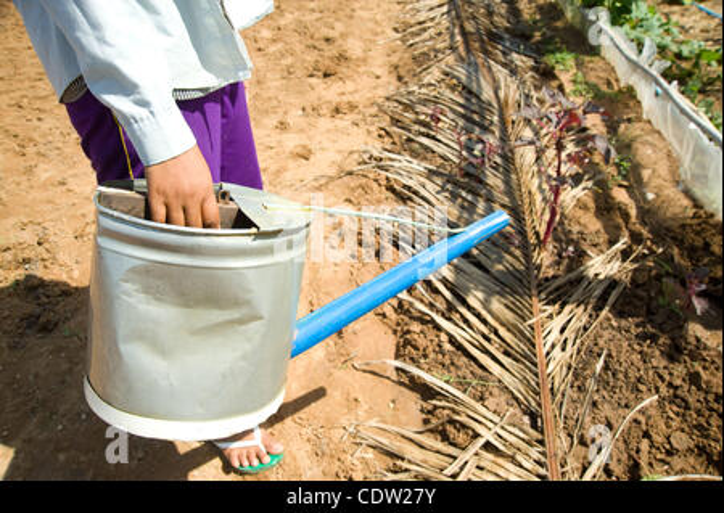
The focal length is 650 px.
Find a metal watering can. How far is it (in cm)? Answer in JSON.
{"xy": [216, 309], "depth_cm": 70.7}
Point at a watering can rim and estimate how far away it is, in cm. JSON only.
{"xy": [205, 230], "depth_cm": 66.2}
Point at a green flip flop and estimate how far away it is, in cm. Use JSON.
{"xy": [253, 444], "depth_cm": 119.1}
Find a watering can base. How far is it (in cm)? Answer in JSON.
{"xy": [176, 425], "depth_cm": 75.0}
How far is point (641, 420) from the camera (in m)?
1.32
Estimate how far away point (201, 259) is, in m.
0.68
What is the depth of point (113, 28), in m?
0.71
